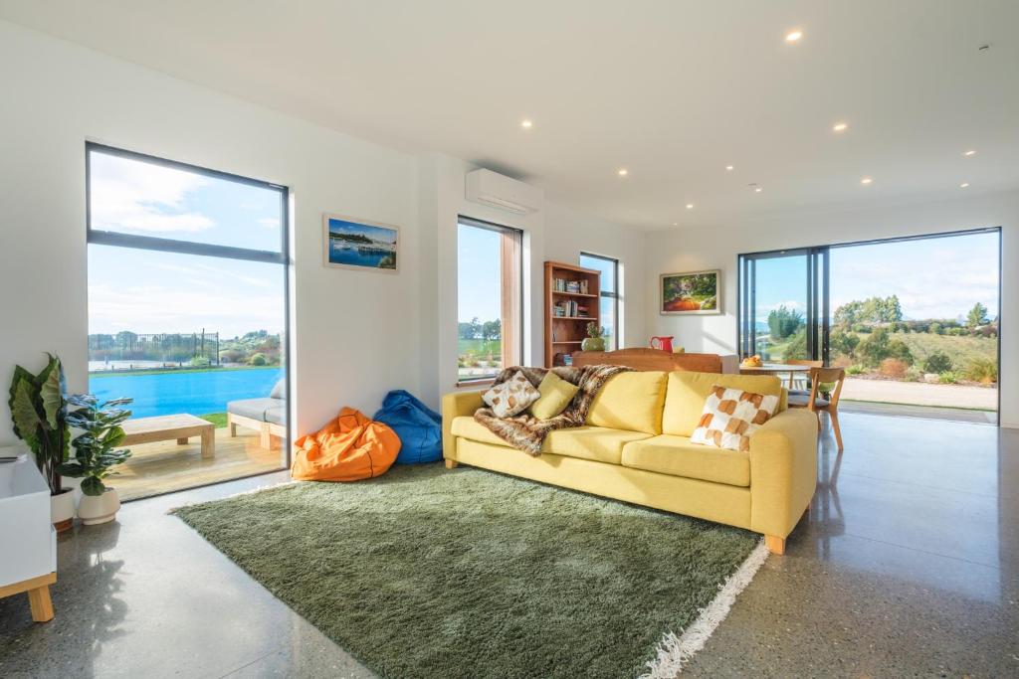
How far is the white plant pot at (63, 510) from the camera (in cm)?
293.2
